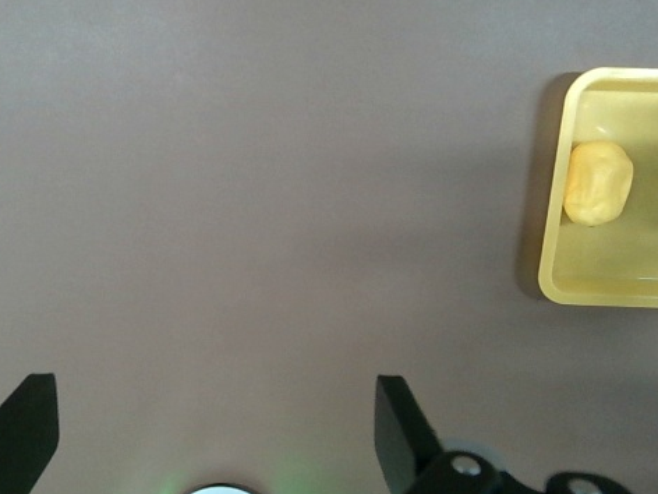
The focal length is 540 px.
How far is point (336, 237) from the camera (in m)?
0.623
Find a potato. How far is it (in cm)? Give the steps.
Position in the image: (601, 169)
Endpoints: (592, 224), (605, 142)
Size in pixels = sqrt((605 - 592)^2 + (224 - 142)^2) = 83 px
Actual size ≈ 8.7 cm
Depth = focal length * actual size / size in pixels = 540 * 8.7 / 83 = 56.6 cm
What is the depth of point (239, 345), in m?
0.656
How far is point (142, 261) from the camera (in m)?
0.639
